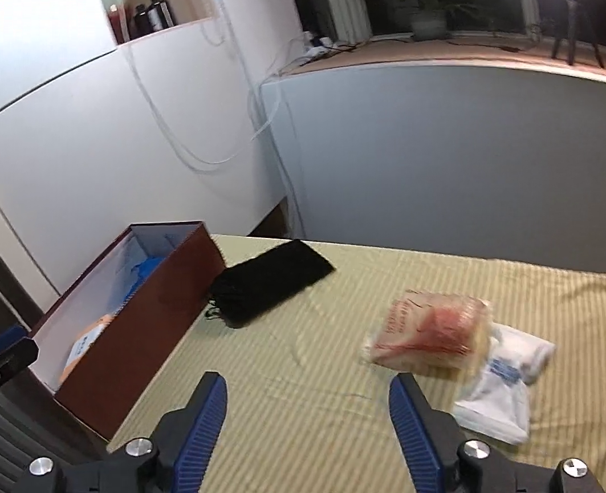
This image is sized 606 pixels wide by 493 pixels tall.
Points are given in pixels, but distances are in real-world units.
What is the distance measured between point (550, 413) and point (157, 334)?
0.449m

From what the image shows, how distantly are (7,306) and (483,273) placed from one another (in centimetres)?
68.2

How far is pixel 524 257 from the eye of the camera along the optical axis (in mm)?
712

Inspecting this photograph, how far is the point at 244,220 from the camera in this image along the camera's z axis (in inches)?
32.93

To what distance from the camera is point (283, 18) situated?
0.840 meters

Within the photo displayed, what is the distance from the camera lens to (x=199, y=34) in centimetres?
62.9

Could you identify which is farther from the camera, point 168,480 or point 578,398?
point 578,398

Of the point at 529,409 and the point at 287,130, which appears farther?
the point at 287,130

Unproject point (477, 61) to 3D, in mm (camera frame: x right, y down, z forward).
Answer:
(336, -373, 560)

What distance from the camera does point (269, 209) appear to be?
918 mm

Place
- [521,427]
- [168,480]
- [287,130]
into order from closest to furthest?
1. [168,480]
2. [521,427]
3. [287,130]

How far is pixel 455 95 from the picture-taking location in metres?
0.593

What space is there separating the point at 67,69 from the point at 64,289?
355 millimetres

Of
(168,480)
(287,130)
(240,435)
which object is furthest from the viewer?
(287,130)

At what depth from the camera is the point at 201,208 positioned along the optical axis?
716 mm

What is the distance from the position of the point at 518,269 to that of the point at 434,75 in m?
0.418

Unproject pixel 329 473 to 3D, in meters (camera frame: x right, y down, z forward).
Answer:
(0.023, 0.193, 0.255)

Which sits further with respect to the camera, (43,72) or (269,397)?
(43,72)

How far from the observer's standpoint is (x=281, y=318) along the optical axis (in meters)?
0.427

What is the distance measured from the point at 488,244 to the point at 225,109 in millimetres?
677

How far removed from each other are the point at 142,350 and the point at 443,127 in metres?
0.660

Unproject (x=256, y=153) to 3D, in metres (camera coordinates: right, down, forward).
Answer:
(-0.113, -0.232, 0.843)

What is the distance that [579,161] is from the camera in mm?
521
